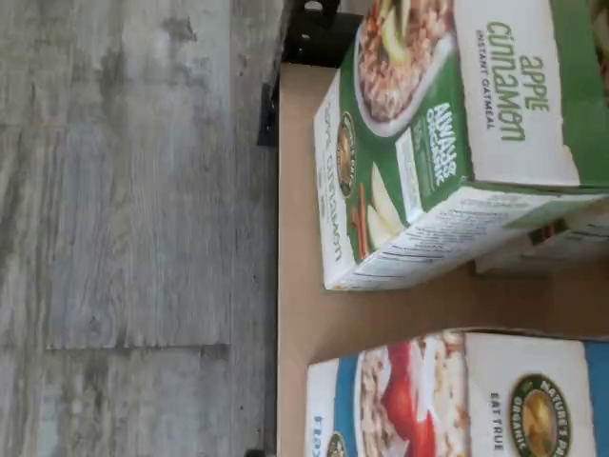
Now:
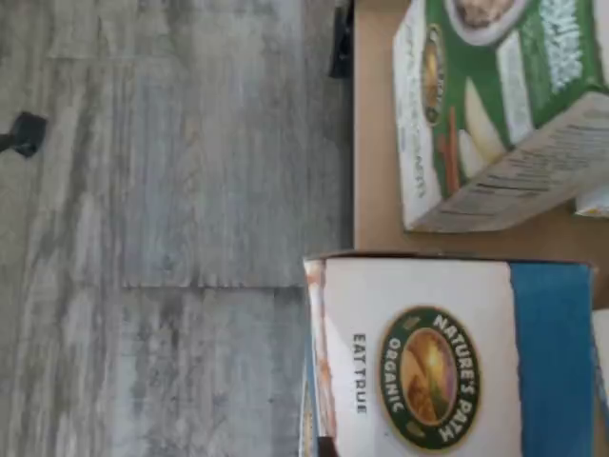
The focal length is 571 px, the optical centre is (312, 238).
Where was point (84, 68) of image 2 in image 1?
[15, 133]
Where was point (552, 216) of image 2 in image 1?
[455, 277]
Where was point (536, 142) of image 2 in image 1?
[426, 221]
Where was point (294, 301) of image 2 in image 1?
[221, 358]
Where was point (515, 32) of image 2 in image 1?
[409, 131]
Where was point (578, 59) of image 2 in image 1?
[454, 160]
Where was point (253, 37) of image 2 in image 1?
[184, 107]
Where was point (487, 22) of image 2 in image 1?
[388, 118]
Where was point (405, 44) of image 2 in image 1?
[324, 123]
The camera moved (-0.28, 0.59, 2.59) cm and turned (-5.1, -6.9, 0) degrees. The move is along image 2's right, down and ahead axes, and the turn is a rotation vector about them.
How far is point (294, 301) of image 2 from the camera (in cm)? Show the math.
Match in image 1: (221, 358)
Lens distortion: small
With the camera's turn undone = (221, 358) rotated by (5.1, 6.9, 0) degrees = (291, 305)
Parallax in y = 305 - 301 = 4 px, too small to triangulate
Estimated depth ~ 42.1 cm
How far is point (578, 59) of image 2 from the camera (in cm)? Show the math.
Match in image 1: (454, 160)
Lens distortion: small
With the camera's turn undone = (454, 160) rotated by (5.1, 6.9, 0) degrees = (533, 103)
Parallax in x = 533 - 578 = -45 px
Pixels from centre = 533 - 312 = 221 px
Depth = (focal length * move right - pixels from centre * move ahead) / parallax = (571 * (-0.28) - 221 * 2.59) / (-45) = (-159.88 - 572.39) / (-45) = -732.27 / (-45) = 16.3 cm
